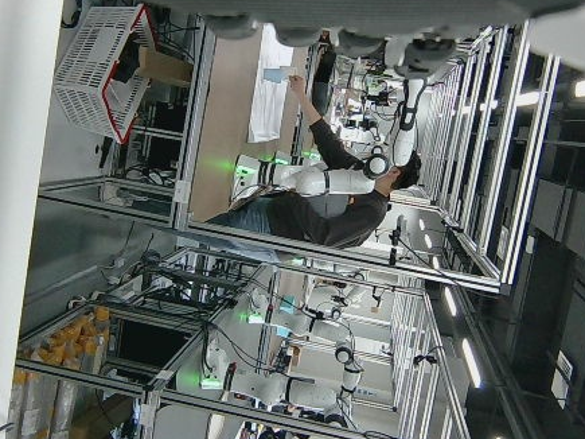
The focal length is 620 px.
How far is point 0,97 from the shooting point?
0.968 metres

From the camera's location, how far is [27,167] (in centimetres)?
103.9

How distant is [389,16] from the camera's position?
0.114 metres

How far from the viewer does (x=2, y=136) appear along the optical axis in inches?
38.79

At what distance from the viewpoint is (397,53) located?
191 millimetres

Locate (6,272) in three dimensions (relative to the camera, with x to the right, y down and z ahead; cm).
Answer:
(-47.5, 8.7, 104.7)

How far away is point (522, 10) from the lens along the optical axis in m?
0.096

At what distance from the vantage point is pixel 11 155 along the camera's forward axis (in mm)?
1007

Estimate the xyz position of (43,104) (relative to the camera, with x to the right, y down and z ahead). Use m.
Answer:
(-0.418, -0.193, 1.042)

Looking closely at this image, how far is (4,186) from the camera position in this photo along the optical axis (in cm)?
100.9

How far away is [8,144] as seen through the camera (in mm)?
998

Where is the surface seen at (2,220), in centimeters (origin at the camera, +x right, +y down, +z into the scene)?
(-47.1, 0.1, 101.9)
